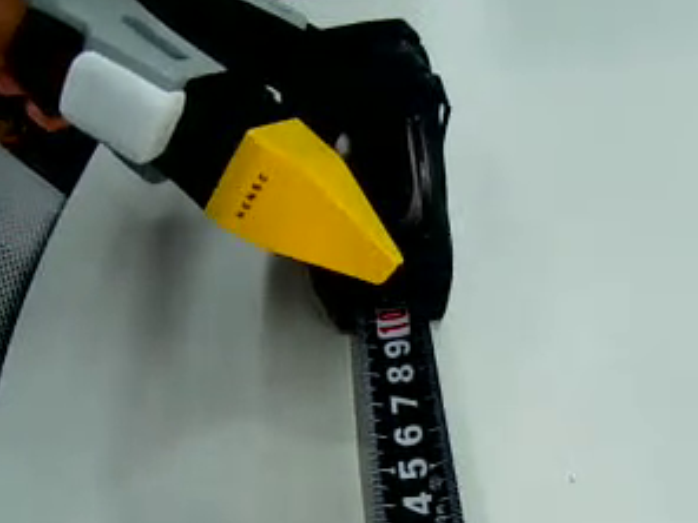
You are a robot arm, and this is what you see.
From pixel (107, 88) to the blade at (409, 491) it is 12.7cm.
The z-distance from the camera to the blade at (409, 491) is 11.7cm.
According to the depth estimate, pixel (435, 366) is 13.8cm from the camera.
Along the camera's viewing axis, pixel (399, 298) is 15.3cm out.
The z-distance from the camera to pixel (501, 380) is 14.8cm.
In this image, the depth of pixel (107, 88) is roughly 10.8cm.
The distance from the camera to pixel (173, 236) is 22.8cm.
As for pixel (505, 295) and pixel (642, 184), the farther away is pixel (642, 184).
